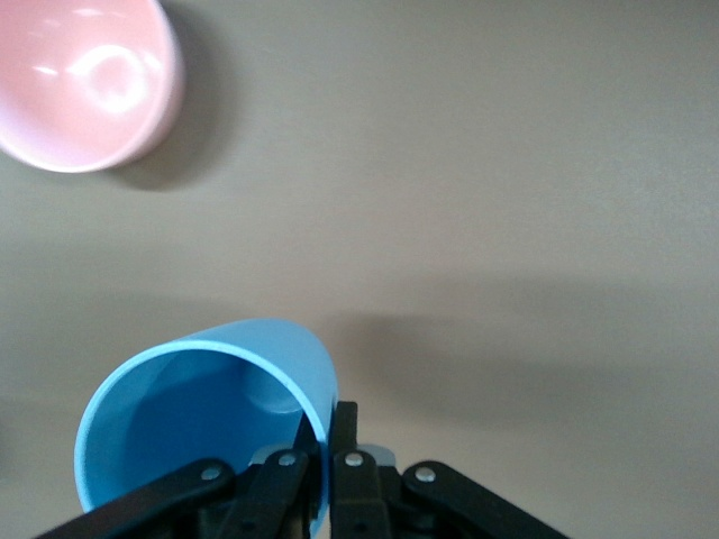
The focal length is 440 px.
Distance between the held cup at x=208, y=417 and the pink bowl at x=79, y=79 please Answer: ~26 cm
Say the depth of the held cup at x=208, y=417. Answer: ~18 cm
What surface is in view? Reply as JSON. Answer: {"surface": "plain, smooth, greyish"}
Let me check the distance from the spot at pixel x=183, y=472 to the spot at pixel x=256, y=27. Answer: ~29 cm
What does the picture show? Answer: A black gripper holds a blue cup by its rim above a plain greyish surface, with a pink bowl at the top left.
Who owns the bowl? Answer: Can't tell from the photo.
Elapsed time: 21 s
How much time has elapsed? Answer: 21 s
